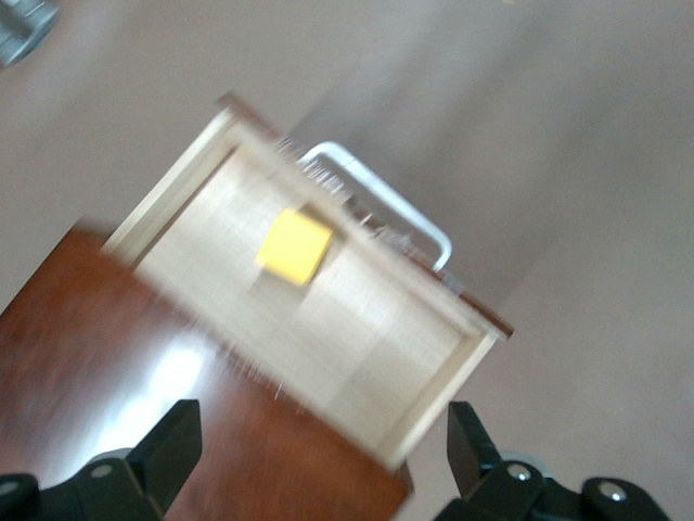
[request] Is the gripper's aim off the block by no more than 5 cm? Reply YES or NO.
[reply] NO
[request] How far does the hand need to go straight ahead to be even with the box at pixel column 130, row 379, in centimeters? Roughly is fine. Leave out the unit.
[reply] 16
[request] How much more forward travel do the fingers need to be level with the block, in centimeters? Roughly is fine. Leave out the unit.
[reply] 25
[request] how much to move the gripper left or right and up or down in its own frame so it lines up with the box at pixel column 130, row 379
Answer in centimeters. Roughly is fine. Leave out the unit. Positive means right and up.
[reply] (-16, -4)
